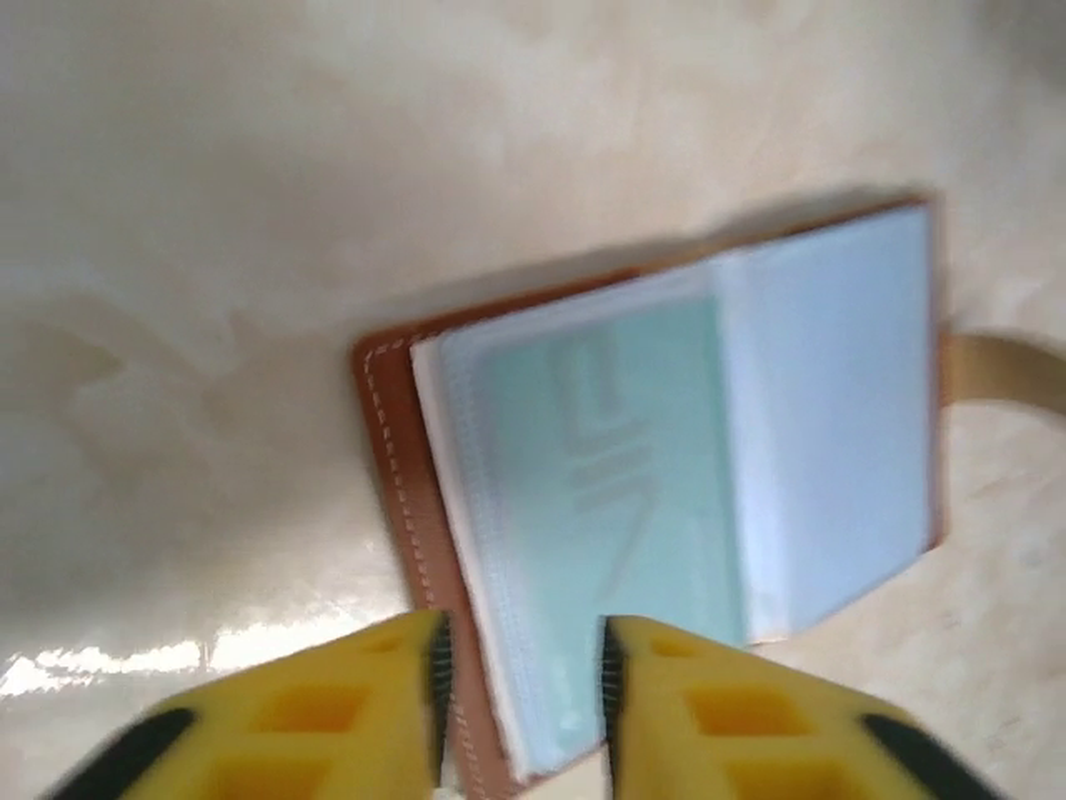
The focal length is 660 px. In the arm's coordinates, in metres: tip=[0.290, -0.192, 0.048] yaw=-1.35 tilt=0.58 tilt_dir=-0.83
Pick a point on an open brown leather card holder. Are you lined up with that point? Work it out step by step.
Open brown leather card holder: pixel (388, 484)
Spot straight below the gripper: (445, 568)
Offset right in the picture ≈ -0.010 m
Offset up in the picture ≈ 0.017 m
Picture right, in the arm's axes = (cos(yaw), sin(yaw)) = (cos(-1.35), sin(-1.35)) = (0.219, -0.976)
Picture up, in the arm's axes = (-sin(yaw), cos(yaw)) = (0.976, 0.219)
Move = offset right × picture right + offset up × picture up = -0.010 × (0.219, -0.976) + 0.017 × (0.976, 0.219) = (0.014, 0.013) m
New position = tip + move = (0.290, -0.192) + (0.014, 0.013) = (0.304, -0.179) m
Length of the move = √(0.014² + 0.013²) = 0.019 m
Lined up (within 0.02 m)? 0.019 < 0.02, so yes
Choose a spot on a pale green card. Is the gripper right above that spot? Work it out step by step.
Pale green card: pixel (602, 484)
Spot straight below the gripper: (445, 568)
Offset right in the picture ≈ 0.031 m
Offset up in the picture ≈ 0.014 m
Picture right, in the arm's axes = (cos(yaw), sin(yaw)) = (cos(-1.35), sin(-1.35)) = (0.219, -0.976)
Picture up, in the arm's axes = (-sin(yaw), cos(yaw)) = (0.976, 0.219)
Move = offset right × picture right + offset up × picture up = 0.031 × (0.219, -0.976) + 0.014 × (0.976, 0.219) = (0.020, -0.027) m
New position = tip + move = (0.290, -0.192) + (0.020, -0.027) = (0.310, -0.219) m
Length of the move = √(0.020² + (-0.027)²) = 0.034 m
Lined up (within 0.02 m)? 0.034 ≥ 0.02, so no
